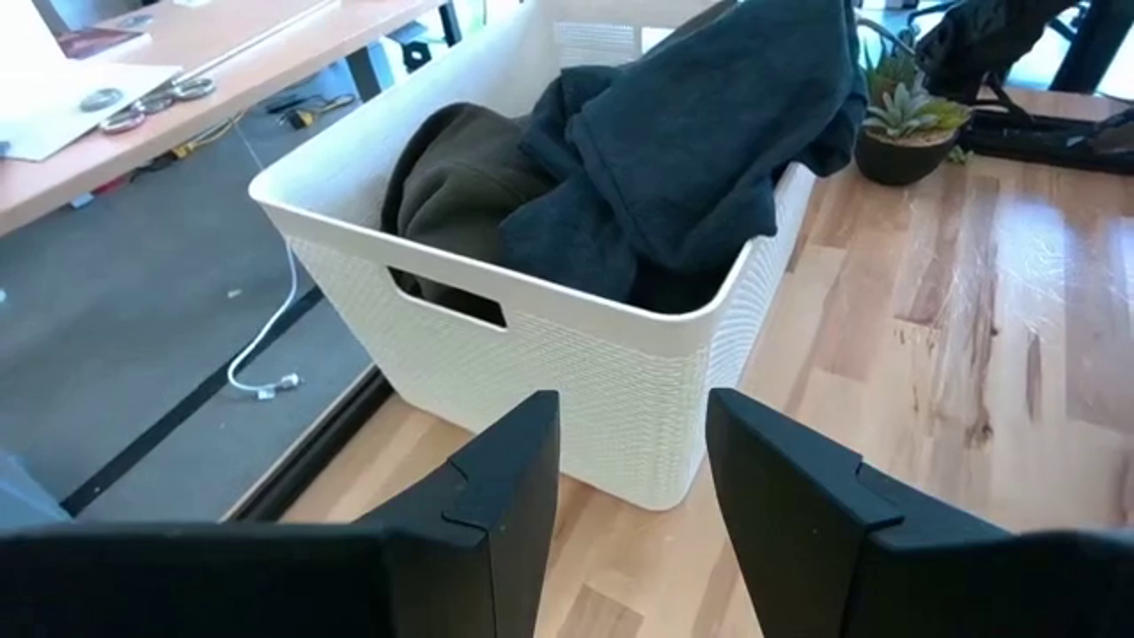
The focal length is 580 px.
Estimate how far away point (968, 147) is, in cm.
67.0
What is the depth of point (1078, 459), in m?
0.40
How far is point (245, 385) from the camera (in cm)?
157.1
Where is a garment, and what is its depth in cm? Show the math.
Position in the image: (663, 133)
Edge pixels: (502, 237), (864, 100)
Apparent span = √((864 - 502)² + (237 - 100)²) = 387 px
True span ≈ 19.8 cm
Depth = focal length · true span / apparent span = 580 · 19.8 / 387 = 29.7 cm
